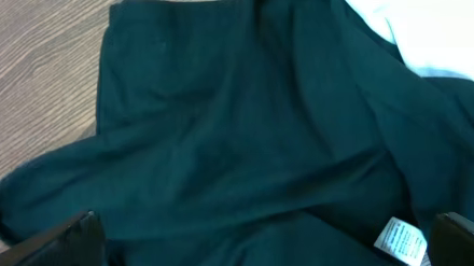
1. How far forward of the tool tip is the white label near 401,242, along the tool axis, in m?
0.116 m
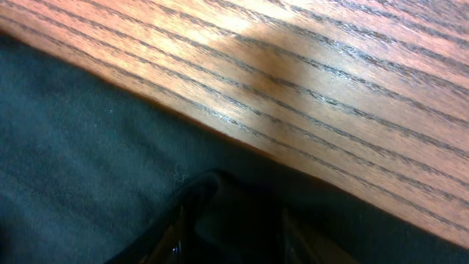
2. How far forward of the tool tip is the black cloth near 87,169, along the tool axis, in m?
0.019 m
